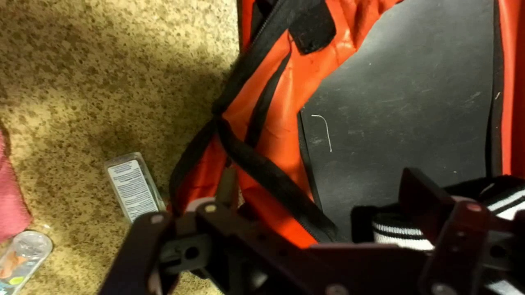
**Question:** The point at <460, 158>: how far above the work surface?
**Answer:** 0 centimetres.

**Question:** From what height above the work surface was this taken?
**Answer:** 30 centimetres.

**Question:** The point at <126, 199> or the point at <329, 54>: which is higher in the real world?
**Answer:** The point at <329, 54>.

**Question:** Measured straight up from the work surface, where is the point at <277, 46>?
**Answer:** 7 centimetres.

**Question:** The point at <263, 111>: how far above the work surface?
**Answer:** 4 centimetres.

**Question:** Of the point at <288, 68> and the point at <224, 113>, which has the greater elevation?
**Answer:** The point at <224, 113>.

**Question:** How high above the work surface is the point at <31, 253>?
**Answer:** 3 centimetres.

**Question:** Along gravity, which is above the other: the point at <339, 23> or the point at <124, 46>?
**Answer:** The point at <339, 23>.

